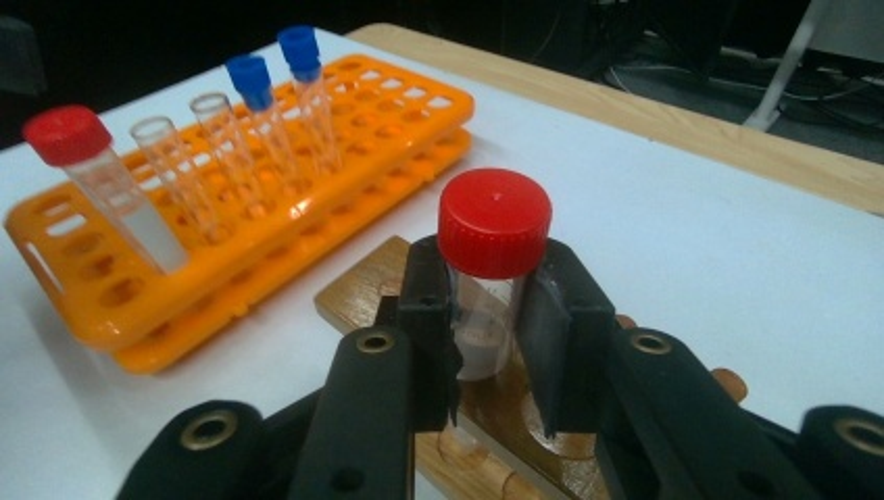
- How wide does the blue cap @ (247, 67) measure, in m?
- 0.014 meters.
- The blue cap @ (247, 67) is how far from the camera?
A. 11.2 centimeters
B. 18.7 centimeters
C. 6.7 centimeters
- B
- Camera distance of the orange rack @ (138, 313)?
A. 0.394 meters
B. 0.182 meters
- B
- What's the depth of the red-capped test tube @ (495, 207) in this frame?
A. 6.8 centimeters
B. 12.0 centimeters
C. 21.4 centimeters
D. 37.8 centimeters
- A
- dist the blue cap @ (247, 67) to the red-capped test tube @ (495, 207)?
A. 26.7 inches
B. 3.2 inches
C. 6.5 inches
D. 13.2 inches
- C
